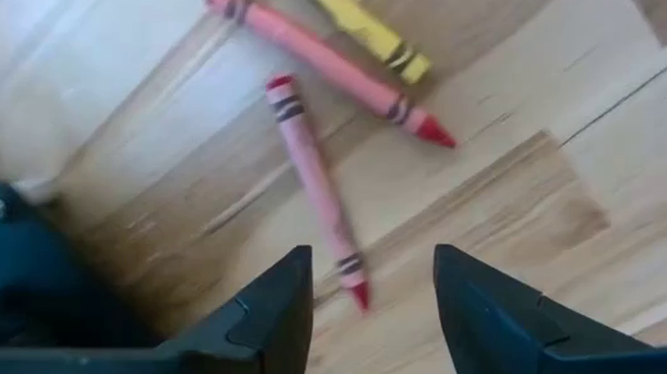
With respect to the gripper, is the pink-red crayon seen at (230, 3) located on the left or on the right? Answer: Left
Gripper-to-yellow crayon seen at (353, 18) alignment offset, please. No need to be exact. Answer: 1 centimetre to the left and 6 centimetres up
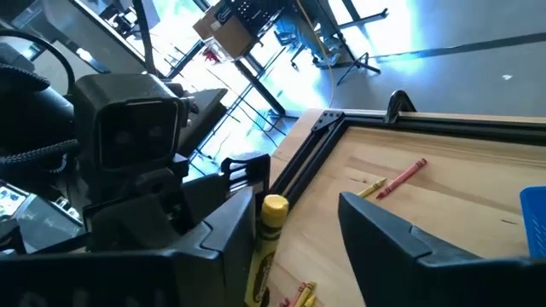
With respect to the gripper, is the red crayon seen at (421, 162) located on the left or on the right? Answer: Right
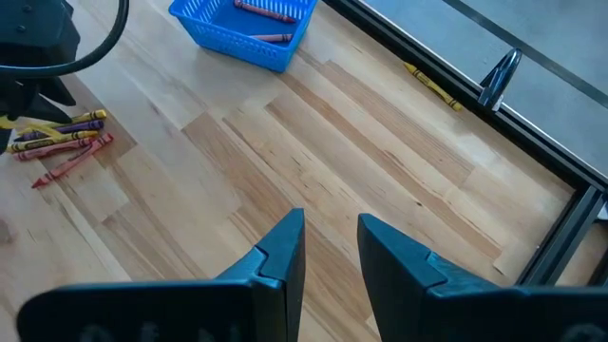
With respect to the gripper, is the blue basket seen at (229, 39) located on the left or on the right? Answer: Left
